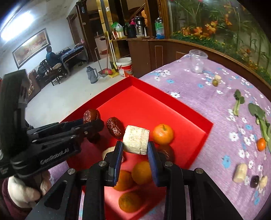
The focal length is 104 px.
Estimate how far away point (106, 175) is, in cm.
6.9
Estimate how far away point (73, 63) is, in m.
2.926
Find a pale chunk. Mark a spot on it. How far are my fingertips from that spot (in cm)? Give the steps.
Where the fingertips would meet: at (134, 145), depth: about 12.9 cm
Pale chunk: at (136, 139), depth: about 12.0 cm
Ahead = object depth - fingertip depth = 12.0 - 12.9 = -0.9 cm
Right of the fingertips: about 0.2 cm
Down from the fingertips: about -1.0 cm
Total distance = sqrt(ahead^2 + right^2 + down^2) = sqrt((-0.9)^2 + 0.2^2 + (-1.0)^2) = 1.4 cm
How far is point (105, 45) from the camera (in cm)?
337.7
